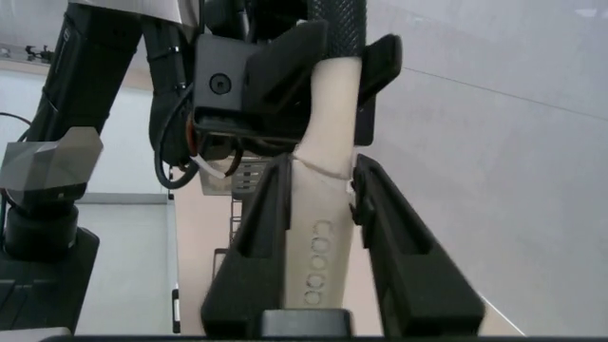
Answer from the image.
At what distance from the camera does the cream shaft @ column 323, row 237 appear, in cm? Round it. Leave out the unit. 12
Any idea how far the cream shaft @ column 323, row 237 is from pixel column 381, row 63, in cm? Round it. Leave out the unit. 8
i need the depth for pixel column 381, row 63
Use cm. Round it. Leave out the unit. 14
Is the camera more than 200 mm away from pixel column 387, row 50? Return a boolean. False
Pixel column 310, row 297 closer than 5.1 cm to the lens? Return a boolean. False
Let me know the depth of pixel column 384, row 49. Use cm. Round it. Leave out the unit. 13
